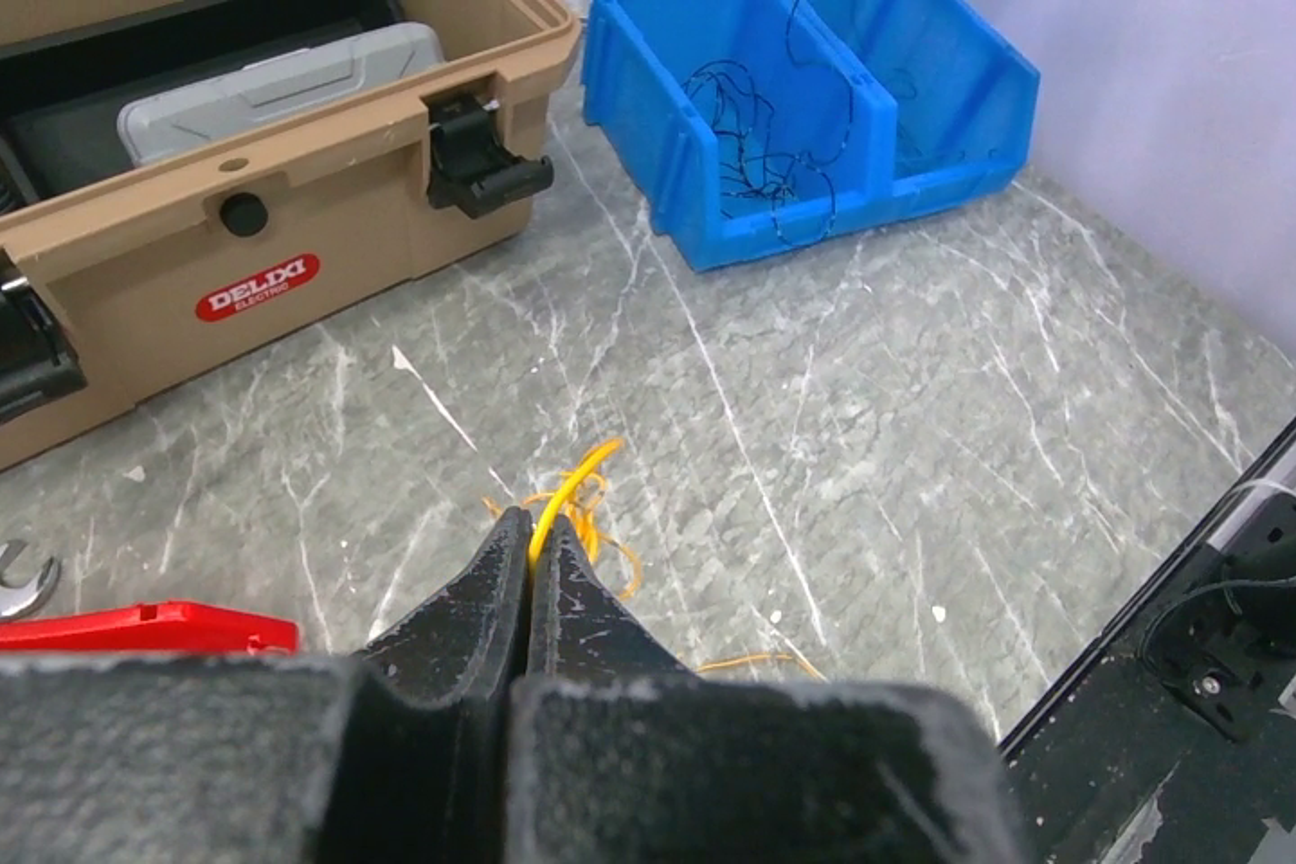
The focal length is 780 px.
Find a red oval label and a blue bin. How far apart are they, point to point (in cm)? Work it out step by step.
Red oval label: pixel (270, 283), depth ≈ 47.3 cm
Blue bin: pixel (807, 117), depth ≈ 62.0 cm
Offset in the image plane ≈ 40.6 cm
Depth offset = 62.0 − 47.3 = 14.7 cm
Total distance = √(offset in the image plane² + depth offset²) = √(40.6² + 14.7²) = 43.2 cm
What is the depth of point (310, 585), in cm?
44.9
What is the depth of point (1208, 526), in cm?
53.9
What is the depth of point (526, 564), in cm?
11.4
